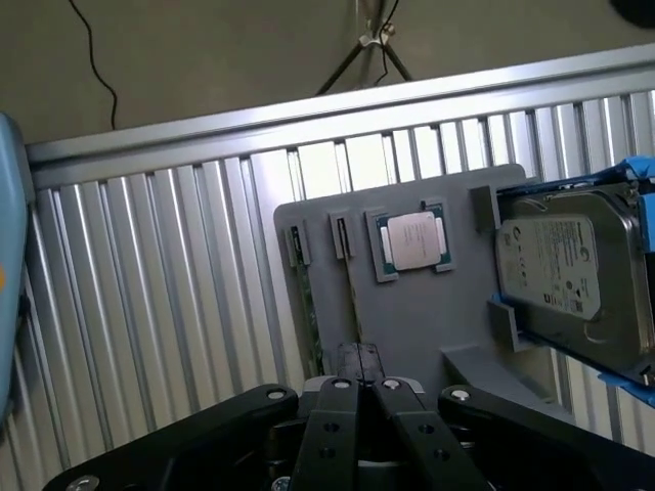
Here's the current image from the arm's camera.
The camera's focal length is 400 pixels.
What's the camera depth reading for the bench at x=183, y=286 (inches)? Answer in JSON.
Answer:
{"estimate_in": 13.5}
Which is the far one, the drive at x=558, y=271 or the grey holder at x=410, y=327? Answer in JSON.
Answer:
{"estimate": "grey holder"}
Camera-to-card at x=309, y=323 range (inches)? Answer in JSON.
Answer:
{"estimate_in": 12.2}
Find the real distance, not the image one, between the card at x=309, y=323 and the grey holder at x=410, y=327. Give it in inches. Answer in JSON.
Answer:
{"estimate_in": 3.4}
What is the distance between the camera and the ram at x=354, y=297 (inches)? Answer in JSON.
Answer:
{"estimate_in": 12.9}
Camera-to-CPU at x=412, y=242 range (inches)? Answer in JSON.
Answer:
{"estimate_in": 12.4}
depth of the point at x=271, y=31
Give it in inches. Answer in JSON.
Answer:
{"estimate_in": 44.5}
i need the depth for the point at x=643, y=110
Give it in inches. Answer in JSON.
Answer:
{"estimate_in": 13.3}
